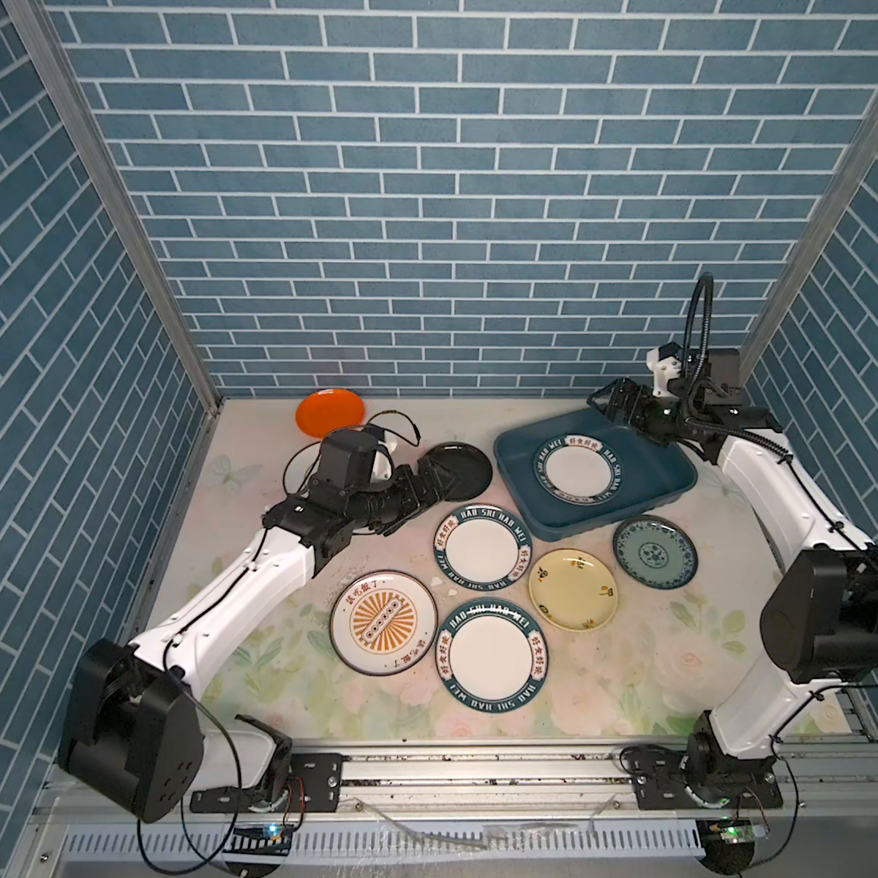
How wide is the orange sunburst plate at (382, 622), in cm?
17.4
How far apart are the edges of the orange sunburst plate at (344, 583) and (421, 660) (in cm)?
18.4
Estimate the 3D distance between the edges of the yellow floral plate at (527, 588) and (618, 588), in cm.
15.8
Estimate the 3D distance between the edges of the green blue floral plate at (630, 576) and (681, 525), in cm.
14.4
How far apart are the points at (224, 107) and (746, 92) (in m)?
0.790
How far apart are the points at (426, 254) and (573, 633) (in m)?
0.725
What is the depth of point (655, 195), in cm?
92.3
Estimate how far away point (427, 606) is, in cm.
91.3
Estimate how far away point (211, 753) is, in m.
0.529
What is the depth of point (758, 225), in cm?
96.4
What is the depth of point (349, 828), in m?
0.720
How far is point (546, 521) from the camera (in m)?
0.962
